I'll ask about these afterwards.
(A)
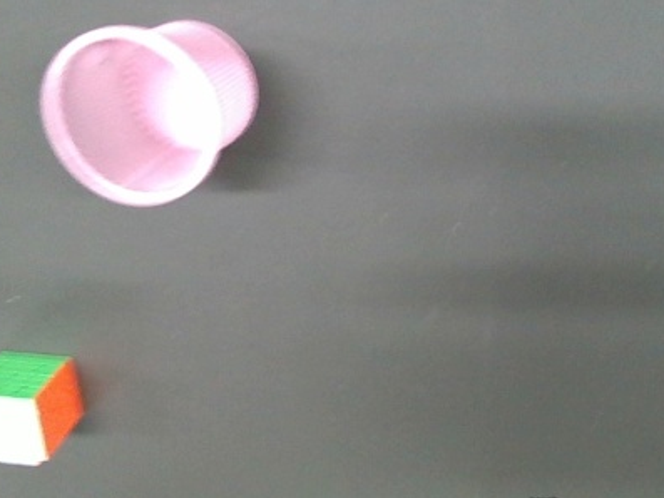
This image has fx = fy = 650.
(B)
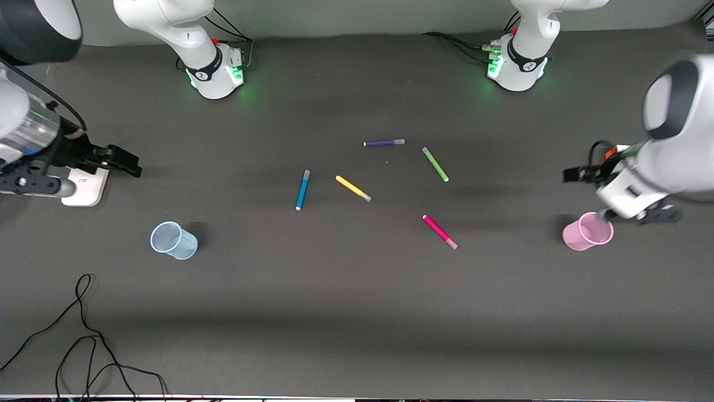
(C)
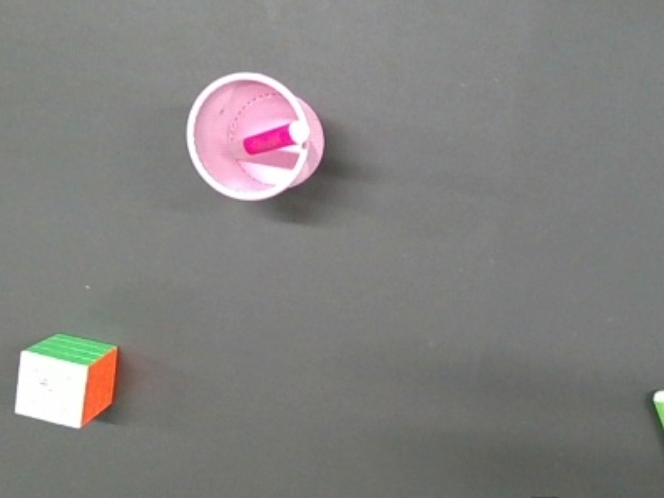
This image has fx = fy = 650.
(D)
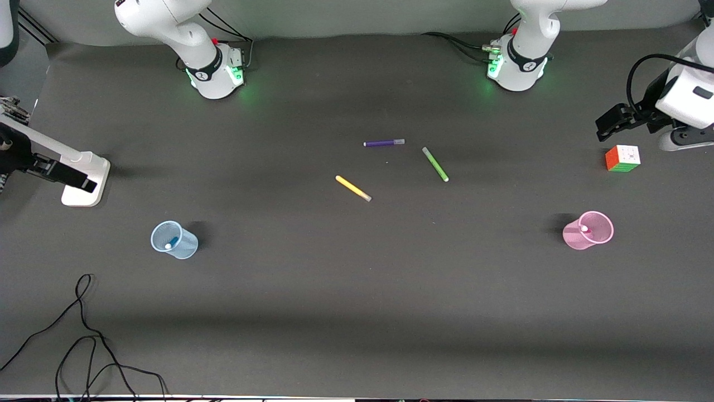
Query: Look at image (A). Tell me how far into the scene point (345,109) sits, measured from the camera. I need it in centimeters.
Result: 42.6 cm
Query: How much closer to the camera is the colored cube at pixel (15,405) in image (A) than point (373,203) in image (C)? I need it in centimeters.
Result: 8.1 cm
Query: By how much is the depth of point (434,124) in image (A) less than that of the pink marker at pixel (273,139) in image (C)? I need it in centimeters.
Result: 7.1 cm
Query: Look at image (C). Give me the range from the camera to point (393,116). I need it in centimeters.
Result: 55.7 cm
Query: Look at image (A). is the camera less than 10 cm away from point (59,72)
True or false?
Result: False
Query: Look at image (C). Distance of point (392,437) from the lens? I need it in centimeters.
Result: 59.7 cm
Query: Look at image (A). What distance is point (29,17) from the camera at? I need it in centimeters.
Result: 43.4 cm
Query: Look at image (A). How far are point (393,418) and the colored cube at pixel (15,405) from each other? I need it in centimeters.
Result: 28.6 cm
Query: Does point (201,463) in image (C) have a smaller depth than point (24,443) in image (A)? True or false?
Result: False
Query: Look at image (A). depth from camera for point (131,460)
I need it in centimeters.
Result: 57.3 cm
